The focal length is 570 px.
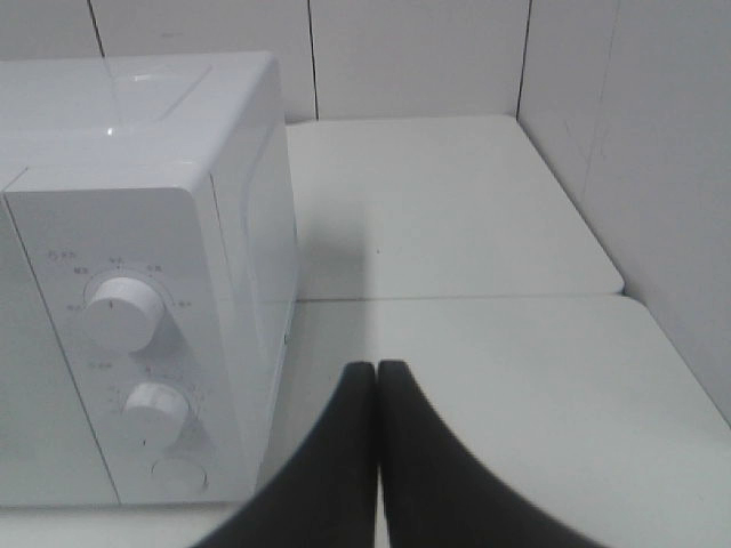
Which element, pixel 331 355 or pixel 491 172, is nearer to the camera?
pixel 331 355

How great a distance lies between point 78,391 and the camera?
306 millimetres

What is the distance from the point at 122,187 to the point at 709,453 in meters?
0.396

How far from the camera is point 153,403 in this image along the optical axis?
0.304m

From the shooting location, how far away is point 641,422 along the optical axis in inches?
15.99

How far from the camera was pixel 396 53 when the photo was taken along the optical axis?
0.840 m

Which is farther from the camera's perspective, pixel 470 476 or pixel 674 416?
pixel 674 416

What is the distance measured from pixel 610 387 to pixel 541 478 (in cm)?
10.4

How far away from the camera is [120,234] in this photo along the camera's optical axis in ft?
0.842

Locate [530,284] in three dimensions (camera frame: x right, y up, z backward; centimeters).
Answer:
(15.6, -3.0, -54.1)

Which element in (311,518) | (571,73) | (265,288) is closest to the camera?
(311,518)

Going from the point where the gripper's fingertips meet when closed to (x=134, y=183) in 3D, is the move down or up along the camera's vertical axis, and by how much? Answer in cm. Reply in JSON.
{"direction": "up", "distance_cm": 6.2}

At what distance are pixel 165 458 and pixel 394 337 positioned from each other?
0.207 meters

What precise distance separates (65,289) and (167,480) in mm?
140

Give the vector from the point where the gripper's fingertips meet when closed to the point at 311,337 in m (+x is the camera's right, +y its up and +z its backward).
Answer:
(-0.045, -0.039, -0.355)

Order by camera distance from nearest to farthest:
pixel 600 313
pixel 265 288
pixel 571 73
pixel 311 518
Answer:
1. pixel 311 518
2. pixel 265 288
3. pixel 600 313
4. pixel 571 73

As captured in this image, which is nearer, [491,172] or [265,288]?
[265,288]

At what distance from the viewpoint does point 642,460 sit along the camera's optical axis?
1.253 feet

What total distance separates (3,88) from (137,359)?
0.200 m

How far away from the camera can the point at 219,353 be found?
0.293 meters

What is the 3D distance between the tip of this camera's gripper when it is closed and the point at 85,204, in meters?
0.184

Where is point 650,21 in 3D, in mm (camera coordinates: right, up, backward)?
(245, 200, -497)

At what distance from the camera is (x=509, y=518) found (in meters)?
0.067

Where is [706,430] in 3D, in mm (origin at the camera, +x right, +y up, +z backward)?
(236, -123, -401)

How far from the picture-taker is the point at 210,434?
323 mm

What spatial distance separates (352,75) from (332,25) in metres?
0.075

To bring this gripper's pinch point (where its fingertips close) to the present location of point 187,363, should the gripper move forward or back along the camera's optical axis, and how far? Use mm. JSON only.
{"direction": "forward", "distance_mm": 175}
